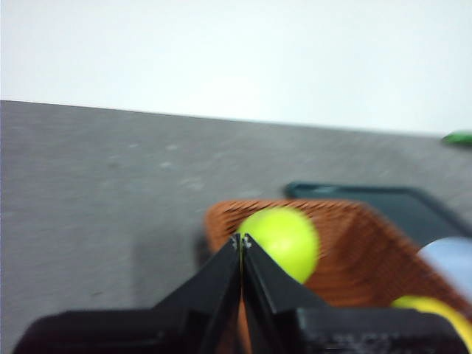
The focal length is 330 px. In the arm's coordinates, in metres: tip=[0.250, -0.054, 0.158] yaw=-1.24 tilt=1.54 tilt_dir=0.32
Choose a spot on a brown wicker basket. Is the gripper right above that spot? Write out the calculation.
Brown wicker basket: pixel (369, 265)
Where the gripper would land: below the picture
Gap right in the picture ~ 0.159 m
Gap up in the picture ~ 0.174 m
Picture right, in the arm's axes = (cos(yaw), sin(yaw)) = (cos(-1.24), sin(-1.24)) = (0.325, -0.946)
Picture up, in the arm's axes = (-sin(yaw), cos(yaw)) = (0.946, 0.325)
Move = gap right * picture right + gap up * picture up = 0.159 * (0.325, -0.946) + 0.174 * (0.946, 0.325) = (0.216, -0.094) m
Target = tip + move = (0.250, -0.054) + (0.216, -0.094) = (0.466, -0.148) m
Distance to move = sqrt(0.216**2 + (-0.094)**2) = 0.236 m
Lined up (within 0.02 m)? 0.236 >= 0.02, so no
